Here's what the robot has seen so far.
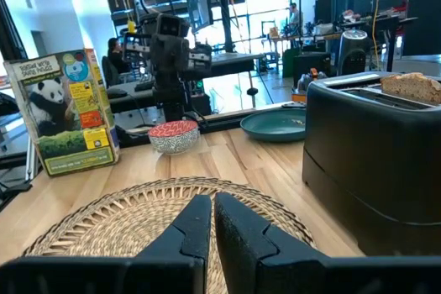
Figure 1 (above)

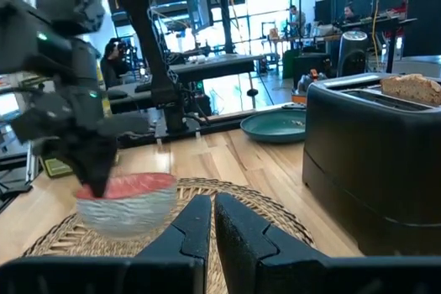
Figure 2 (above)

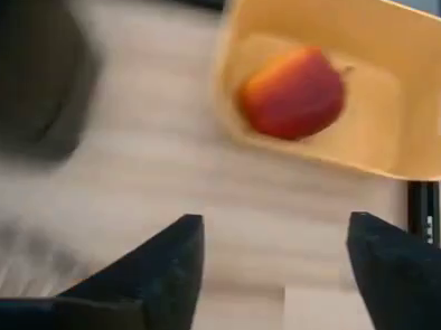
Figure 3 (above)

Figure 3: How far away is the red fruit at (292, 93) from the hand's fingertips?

I'd put it at 19.2 cm.

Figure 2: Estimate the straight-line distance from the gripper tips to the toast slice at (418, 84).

28.5 cm, roughly.

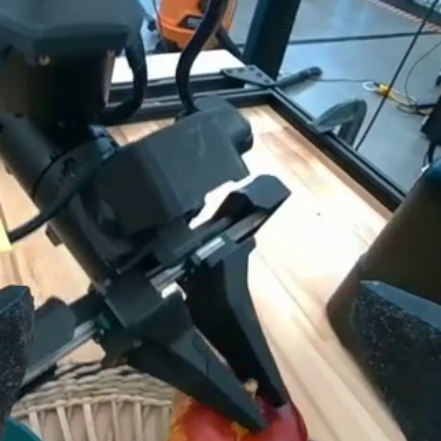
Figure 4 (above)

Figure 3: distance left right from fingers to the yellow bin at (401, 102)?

Maybe 14.2 cm to the right.

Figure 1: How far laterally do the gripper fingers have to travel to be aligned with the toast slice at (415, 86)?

For the toast slice at (415, 86): 21.7 cm to the right.

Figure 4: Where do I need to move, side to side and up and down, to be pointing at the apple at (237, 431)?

2.5 cm to the right and 10.5 cm down, roughly.

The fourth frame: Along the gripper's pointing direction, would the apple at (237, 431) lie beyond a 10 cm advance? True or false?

False

